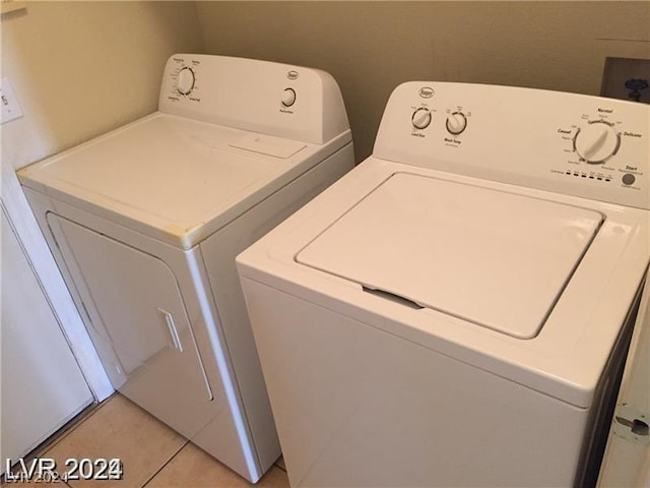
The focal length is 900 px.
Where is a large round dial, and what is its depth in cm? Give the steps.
Position in the image: (596, 141)
Endpoints: (574, 147), (619, 135)
Span in the image = √((619 − 574)² + (147 − 135)²) = 47 px
True span ≈ 7.9 cm
Depth = focal length × true span / span in the image = 900 × 7.9 / 47 = 151.3 cm
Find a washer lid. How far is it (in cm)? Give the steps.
Position in the image: (458, 249)
Endpoints: (306, 246), (577, 261)
Span in the image = √((577 − 306)² + (261 − 246)²) = 271 px
True span ≈ 44.6 cm
Depth = focal length × true span / span in the image = 900 × 44.6 / 271 = 148.1 cm
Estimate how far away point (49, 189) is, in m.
1.845
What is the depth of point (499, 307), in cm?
135.8
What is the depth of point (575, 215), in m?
1.525
